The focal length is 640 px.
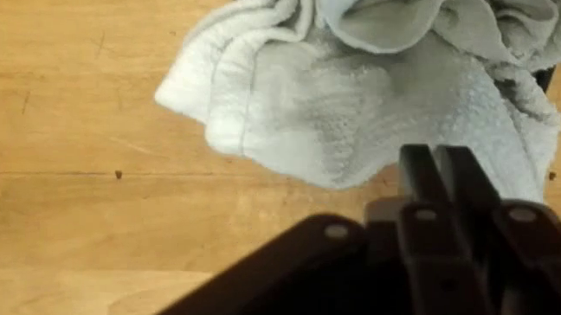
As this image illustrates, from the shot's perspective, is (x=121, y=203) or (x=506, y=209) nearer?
(x=506, y=209)

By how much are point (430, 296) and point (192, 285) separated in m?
0.40

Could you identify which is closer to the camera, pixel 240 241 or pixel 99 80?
pixel 99 80

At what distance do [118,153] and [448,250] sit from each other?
355 mm

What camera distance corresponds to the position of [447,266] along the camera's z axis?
10.3cm

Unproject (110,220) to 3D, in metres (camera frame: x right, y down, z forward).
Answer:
(-0.119, 0.043, 0.464)

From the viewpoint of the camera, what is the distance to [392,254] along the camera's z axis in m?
0.12

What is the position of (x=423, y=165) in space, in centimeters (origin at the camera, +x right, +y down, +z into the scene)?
(3.5, 0.2, 15.2)

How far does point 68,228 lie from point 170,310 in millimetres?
393

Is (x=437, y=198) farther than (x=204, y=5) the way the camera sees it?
No

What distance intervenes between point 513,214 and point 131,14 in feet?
1.05

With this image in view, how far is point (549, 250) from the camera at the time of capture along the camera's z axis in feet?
0.38

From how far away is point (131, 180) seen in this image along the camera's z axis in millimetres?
448

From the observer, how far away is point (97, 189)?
0.45 m

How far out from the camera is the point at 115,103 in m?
0.42

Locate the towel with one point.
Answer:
(364, 37)

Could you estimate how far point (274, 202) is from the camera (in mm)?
445

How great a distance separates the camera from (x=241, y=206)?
1.470ft
